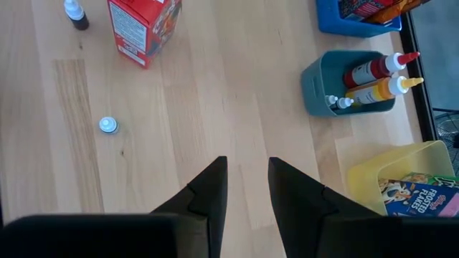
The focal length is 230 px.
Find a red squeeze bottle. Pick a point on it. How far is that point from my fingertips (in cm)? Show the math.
Where the fingertips would meet: at (251, 167), depth ≈ 10.9 cm
Red squeeze bottle: at (380, 68), depth ≈ 37.0 cm
Ahead = object depth − fingertip depth = 37.0 − 10.9 = 26.1 cm
Right of the fingertips ≈ 23.2 cm
Down from the fingertips ≈ -11.3 cm
Distance = √(ahead² + right² + down²) = √(26.1² + 23.2² + (-11.3)²) = 36.7 cm
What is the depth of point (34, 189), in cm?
26.4
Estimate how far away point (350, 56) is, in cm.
39.5
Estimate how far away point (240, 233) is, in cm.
34.0
